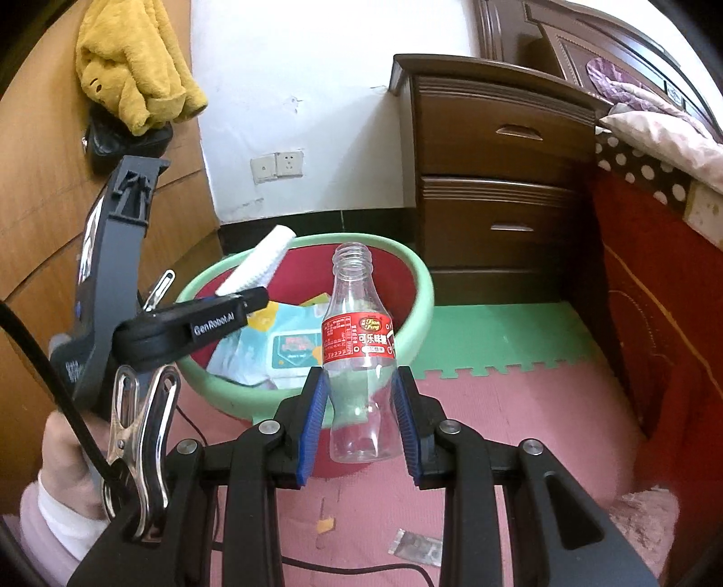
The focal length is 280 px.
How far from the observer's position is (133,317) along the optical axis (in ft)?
0.315

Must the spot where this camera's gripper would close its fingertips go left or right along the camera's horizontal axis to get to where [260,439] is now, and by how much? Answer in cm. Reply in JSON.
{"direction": "left", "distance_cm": 3.2}

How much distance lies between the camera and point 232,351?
0.834 ft

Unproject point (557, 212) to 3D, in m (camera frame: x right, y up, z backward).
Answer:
(0.415, 0.192, -0.461)

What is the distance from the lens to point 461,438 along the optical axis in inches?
2.84

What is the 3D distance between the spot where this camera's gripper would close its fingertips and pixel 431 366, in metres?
0.384

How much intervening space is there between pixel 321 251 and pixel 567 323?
1.906 ft

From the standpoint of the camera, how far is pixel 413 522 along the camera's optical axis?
0.269 m

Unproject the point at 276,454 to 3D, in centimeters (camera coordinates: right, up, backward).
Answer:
(-2.5, -4.5, -7.1)

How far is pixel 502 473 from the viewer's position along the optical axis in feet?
0.202

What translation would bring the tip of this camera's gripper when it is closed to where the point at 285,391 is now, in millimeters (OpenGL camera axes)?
(-49, -18, -34)

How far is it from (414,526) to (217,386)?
11.70 inches

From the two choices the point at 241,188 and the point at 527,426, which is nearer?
the point at 527,426

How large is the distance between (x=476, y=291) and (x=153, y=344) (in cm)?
61.3

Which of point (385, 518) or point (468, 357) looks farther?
point (468, 357)

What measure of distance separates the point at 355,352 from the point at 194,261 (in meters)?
0.907

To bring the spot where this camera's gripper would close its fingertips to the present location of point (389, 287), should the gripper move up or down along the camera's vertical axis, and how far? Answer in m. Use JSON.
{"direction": "up", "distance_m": 0.055}

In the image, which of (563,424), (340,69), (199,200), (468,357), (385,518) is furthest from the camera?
(199,200)

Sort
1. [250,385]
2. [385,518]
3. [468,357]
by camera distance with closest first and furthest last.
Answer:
[250,385], [385,518], [468,357]

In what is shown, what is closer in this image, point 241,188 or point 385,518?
point 385,518

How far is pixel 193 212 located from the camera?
0.745m

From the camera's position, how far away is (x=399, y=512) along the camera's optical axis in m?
0.283

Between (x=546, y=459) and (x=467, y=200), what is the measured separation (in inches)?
19.81

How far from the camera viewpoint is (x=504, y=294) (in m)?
0.594

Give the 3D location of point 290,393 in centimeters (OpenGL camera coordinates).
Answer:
(-4.5, -5.5, -16.2)

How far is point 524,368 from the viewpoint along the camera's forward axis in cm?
45.0

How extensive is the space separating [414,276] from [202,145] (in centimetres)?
93.8
